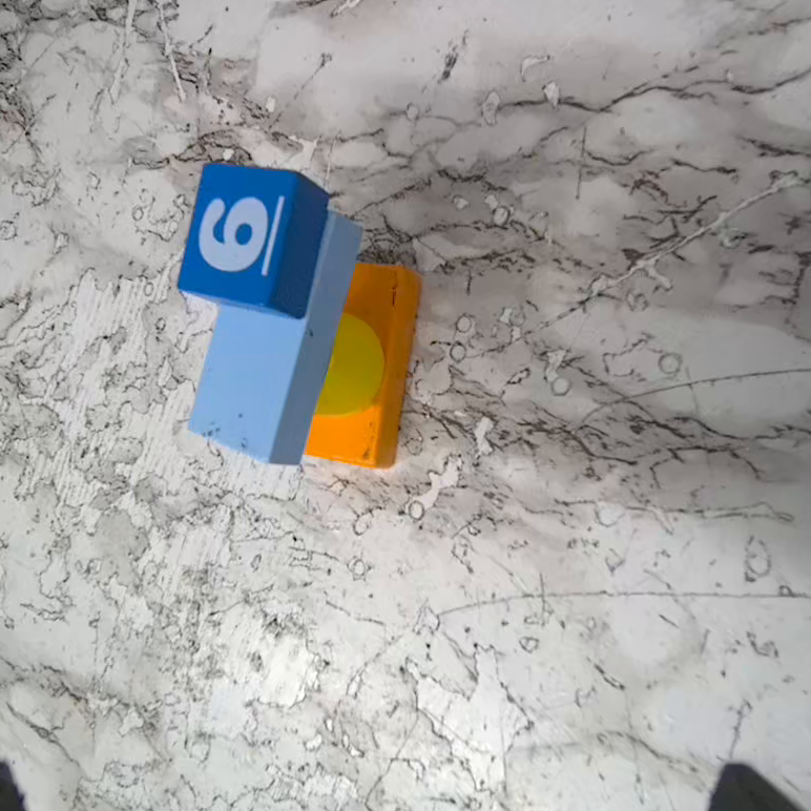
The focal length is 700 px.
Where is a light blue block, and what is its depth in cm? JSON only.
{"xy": [267, 353], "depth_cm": 17.6}
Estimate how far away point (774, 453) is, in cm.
17.4
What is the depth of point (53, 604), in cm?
29.0
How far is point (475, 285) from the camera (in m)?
0.21
